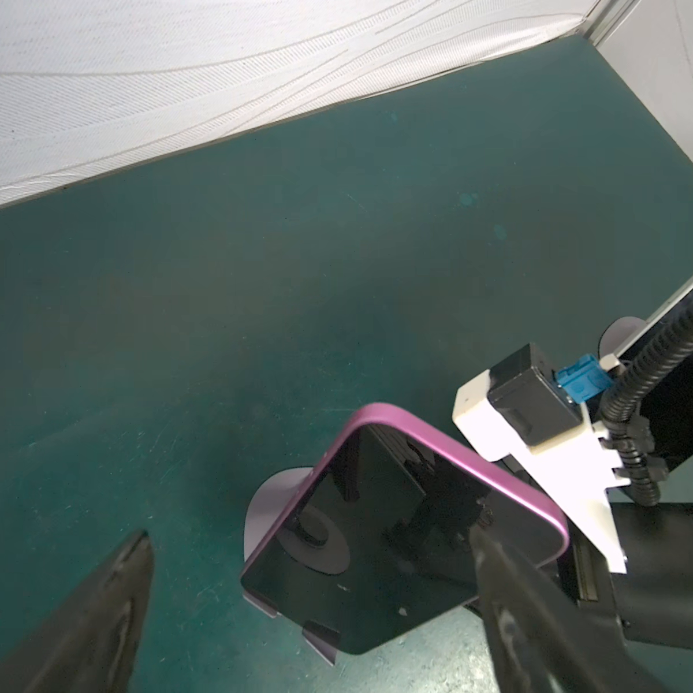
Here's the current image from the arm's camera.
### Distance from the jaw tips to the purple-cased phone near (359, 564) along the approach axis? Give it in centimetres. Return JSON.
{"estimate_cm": 3.2}

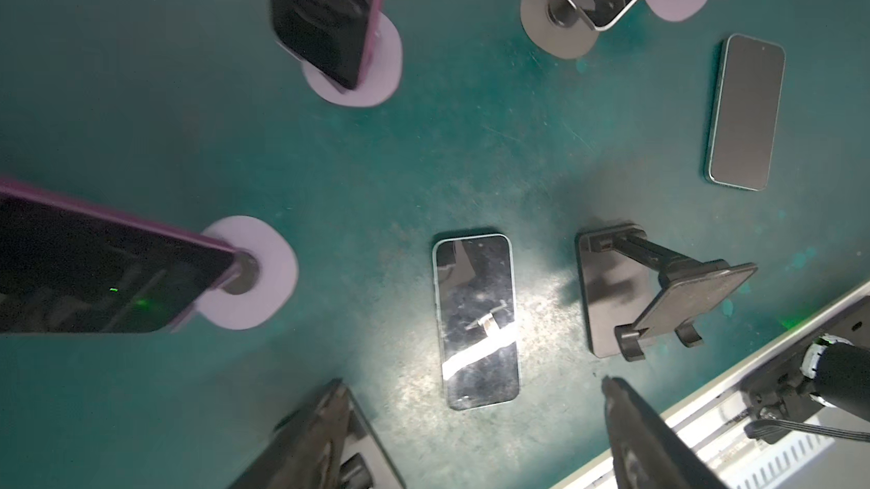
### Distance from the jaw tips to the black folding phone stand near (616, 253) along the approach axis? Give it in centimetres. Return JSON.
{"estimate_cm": 21.8}

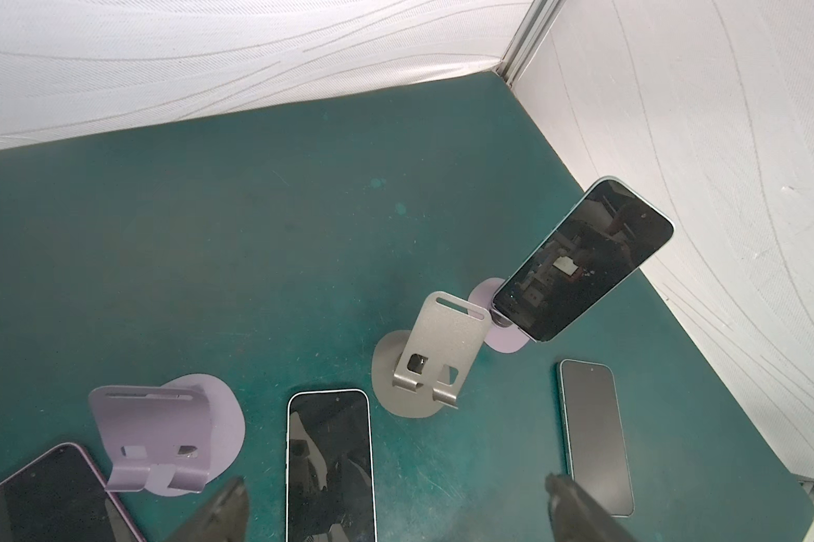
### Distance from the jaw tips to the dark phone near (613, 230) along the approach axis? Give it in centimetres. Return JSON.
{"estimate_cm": 20.8}

